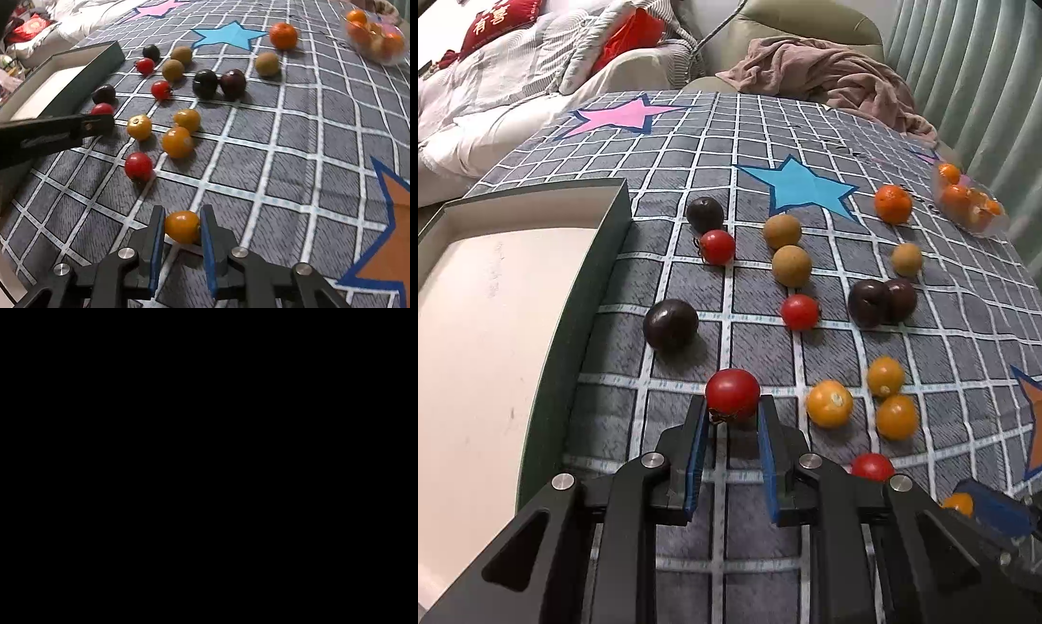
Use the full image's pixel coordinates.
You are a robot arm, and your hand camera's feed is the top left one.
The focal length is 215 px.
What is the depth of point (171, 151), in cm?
15.7
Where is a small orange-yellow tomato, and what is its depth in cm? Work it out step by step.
Pixel: (182, 226)
Edges: (182, 210), (182, 244)
Size in the image = 244 - 210 = 34 px
Real size ≈ 1.9 cm
Distance = focal length · real size / size in the image = 215 · 1.9 / 34 = 12.0 cm
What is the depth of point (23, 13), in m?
1.798
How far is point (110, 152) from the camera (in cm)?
18.7
